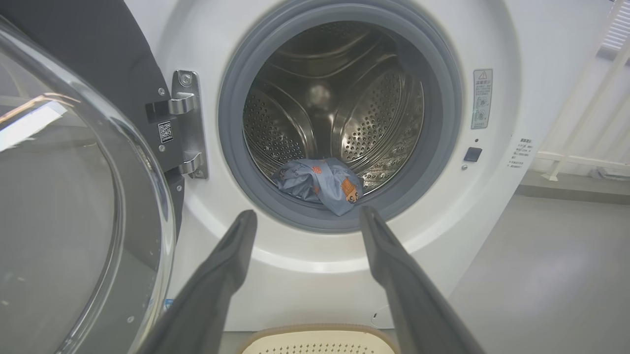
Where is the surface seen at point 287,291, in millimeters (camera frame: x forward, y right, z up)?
(452, -48, -230)

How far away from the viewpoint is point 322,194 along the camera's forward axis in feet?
1.373

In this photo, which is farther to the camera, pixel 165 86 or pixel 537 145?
pixel 537 145

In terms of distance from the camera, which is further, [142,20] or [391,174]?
[391,174]

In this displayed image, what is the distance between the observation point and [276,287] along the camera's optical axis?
17.47 inches

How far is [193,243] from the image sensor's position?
0.375m

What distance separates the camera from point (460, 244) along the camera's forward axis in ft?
1.393

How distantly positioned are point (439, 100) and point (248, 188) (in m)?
0.295

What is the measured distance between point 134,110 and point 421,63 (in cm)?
32.4

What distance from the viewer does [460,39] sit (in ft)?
0.931

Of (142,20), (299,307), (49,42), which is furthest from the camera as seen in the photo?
(299,307)

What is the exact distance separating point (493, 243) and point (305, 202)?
34.17 inches

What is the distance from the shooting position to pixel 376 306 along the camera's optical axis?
494mm

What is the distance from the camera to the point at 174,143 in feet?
0.886

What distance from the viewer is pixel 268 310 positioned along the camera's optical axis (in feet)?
1.563

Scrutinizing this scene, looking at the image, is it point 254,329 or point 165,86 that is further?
point 254,329

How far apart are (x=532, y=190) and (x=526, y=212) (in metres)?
0.256

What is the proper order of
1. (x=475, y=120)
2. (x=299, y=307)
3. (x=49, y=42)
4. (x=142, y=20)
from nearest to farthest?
(x=49, y=42)
(x=142, y=20)
(x=475, y=120)
(x=299, y=307)

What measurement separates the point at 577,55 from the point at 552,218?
3.961 feet

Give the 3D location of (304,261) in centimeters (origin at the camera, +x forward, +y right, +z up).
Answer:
(43.4, -1.5, -16.6)

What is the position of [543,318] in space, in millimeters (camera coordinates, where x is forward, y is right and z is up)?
(627, 643, -416)

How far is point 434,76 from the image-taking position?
1.000 feet

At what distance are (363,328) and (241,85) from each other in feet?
1.464
